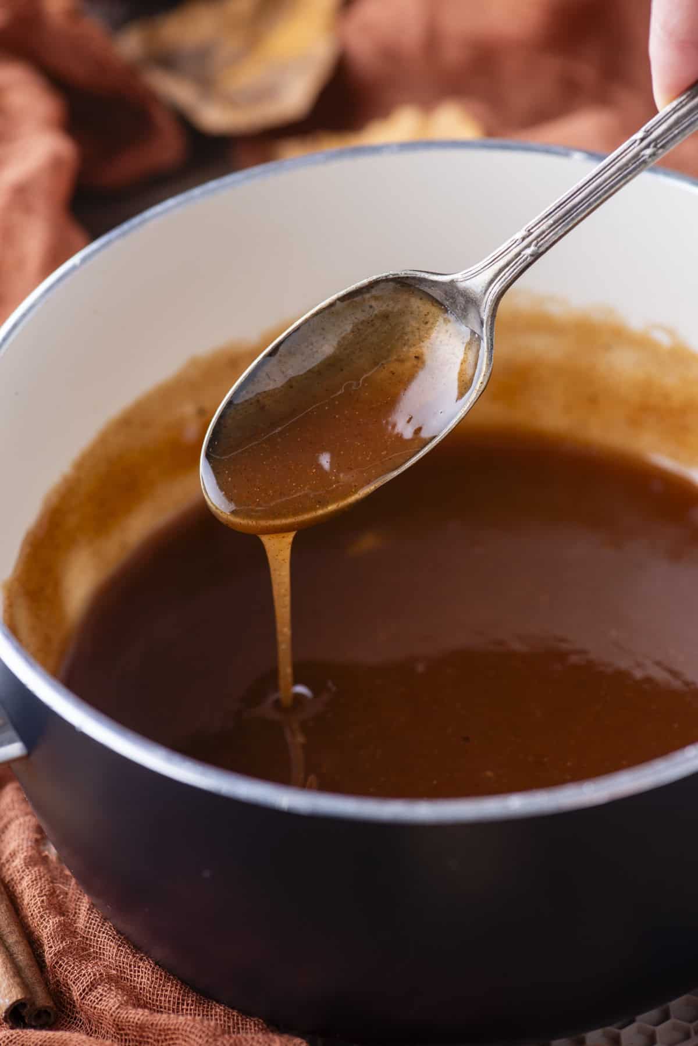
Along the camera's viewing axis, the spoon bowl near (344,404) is 0.36m out.
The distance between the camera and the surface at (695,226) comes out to 0.39m.
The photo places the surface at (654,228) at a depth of 0.40m.
